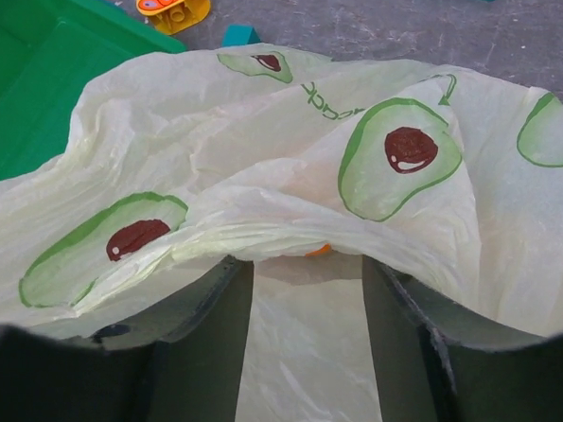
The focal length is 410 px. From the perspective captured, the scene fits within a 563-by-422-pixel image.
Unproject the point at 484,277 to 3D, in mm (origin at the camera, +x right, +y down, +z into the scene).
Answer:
(84, 27, 162)

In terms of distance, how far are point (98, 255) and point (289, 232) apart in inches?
3.07

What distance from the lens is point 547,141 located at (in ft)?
0.56

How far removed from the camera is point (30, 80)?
458mm

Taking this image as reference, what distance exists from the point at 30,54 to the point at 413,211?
47.5 centimetres

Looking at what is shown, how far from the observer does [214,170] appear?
18.4cm

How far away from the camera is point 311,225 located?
5.17 inches

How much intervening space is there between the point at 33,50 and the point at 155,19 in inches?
6.15

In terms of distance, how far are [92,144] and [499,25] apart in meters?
0.32

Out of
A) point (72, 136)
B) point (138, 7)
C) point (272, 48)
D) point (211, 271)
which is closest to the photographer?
point (211, 271)

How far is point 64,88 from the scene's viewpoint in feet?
1.45

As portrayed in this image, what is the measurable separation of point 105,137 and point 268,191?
0.08m

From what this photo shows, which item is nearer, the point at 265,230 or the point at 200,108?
the point at 265,230

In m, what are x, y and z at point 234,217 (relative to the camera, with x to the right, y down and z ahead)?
(-0.015, 0.002, 0.138)

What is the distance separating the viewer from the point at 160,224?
0.542ft

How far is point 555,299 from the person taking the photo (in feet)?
0.51

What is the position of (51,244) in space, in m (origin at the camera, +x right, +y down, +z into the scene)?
(-0.088, 0.013, 0.162)

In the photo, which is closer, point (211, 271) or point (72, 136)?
point (211, 271)

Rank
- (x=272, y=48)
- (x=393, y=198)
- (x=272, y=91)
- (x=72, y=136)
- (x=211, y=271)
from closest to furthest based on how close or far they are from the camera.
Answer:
(x=211, y=271) < (x=393, y=198) < (x=72, y=136) < (x=272, y=91) < (x=272, y=48)

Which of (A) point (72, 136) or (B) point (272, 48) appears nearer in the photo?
(A) point (72, 136)

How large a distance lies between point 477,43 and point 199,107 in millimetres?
251

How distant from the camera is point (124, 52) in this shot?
42.6 centimetres

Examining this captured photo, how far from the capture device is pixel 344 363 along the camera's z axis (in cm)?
18.2
